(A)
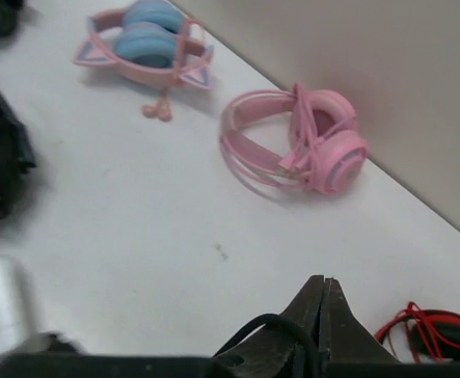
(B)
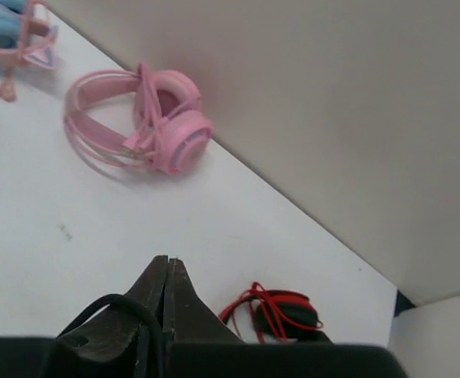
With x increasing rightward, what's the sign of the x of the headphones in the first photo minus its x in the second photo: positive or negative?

positive

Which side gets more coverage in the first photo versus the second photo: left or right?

left

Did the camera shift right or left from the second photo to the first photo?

left

